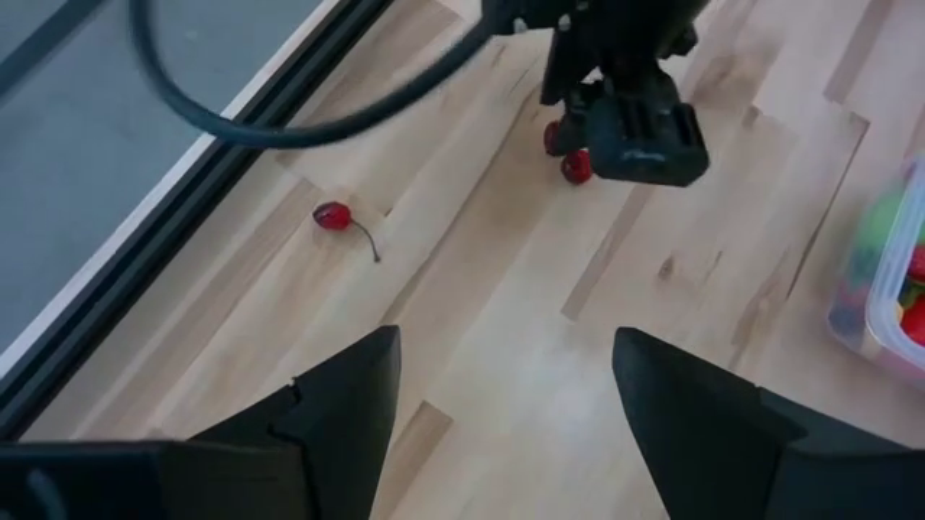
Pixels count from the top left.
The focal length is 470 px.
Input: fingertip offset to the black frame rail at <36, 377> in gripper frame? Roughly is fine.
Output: Left: 257 millimetres, then down: 96 millimetres, then forward: 130 millimetres
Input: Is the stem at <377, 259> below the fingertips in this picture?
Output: No
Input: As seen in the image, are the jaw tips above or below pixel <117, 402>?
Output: Above
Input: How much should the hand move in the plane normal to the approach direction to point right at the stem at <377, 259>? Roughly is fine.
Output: Left: 70 millimetres, then down: 47 millimetres
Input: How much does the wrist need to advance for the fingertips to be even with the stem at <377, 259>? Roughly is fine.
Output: 197 millimetres
